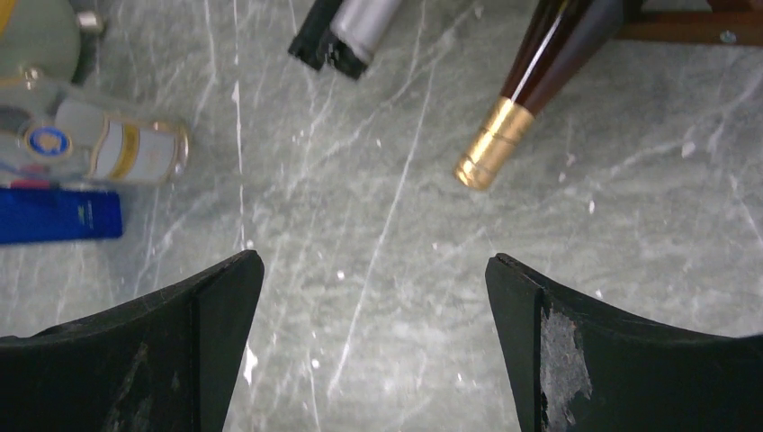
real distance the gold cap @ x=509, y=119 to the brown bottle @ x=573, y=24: 0.06 metres
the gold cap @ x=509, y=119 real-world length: 0.06 metres
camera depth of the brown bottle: 0.23 metres
